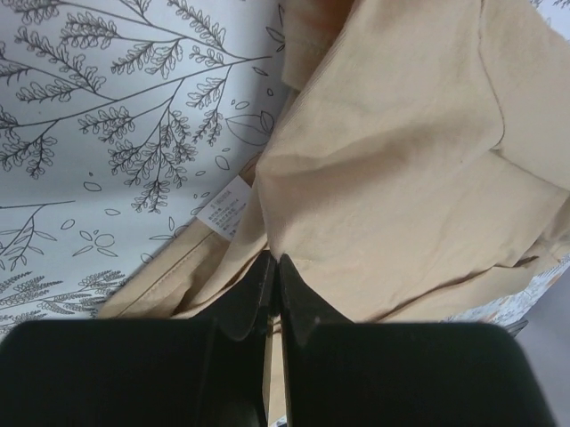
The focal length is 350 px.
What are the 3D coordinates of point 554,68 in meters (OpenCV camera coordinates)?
(0.185, -0.099, 0.231)

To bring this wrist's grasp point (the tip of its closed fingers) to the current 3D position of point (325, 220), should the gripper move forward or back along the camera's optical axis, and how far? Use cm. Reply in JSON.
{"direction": "forward", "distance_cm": 3.9}

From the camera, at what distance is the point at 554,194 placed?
14.57 inches

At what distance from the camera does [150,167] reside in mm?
150

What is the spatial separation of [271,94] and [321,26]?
0.113 ft

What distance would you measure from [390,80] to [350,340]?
16.9 cm

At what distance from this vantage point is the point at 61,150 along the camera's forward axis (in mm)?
129

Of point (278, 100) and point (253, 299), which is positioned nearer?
point (253, 299)

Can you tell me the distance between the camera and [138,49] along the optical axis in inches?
4.81

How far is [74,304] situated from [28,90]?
4.17 inches

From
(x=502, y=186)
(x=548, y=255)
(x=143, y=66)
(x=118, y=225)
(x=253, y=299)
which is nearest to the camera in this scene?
(x=253, y=299)

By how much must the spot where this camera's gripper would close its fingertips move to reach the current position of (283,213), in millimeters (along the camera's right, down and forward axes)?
(4, -19, 21)

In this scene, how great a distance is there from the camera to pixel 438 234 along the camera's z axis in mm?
307

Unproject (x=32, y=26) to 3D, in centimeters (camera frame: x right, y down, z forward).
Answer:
(-7.5, -5.8, 10.6)

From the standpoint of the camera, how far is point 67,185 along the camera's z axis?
0.452 ft

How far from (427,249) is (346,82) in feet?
0.68

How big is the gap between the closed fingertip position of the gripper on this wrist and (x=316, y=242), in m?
0.05

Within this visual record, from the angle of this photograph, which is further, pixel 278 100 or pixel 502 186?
pixel 502 186

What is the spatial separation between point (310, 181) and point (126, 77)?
0.10 metres

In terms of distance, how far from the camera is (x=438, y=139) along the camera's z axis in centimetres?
21.9

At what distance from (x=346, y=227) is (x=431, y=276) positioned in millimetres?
189

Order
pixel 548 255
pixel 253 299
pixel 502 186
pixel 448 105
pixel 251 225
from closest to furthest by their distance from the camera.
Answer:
pixel 253 299, pixel 251 225, pixel 448 105, pixel 502 186, pixel 548 255

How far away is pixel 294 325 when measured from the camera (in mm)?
73

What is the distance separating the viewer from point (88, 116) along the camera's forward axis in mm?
127

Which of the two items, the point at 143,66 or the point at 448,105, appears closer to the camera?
the point at 143,66

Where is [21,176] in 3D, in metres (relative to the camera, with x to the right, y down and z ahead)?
(-0.095, -0.015, 0.128)

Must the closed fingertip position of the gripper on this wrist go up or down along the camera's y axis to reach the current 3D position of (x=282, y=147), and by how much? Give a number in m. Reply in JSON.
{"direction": "up", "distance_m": 0.051}
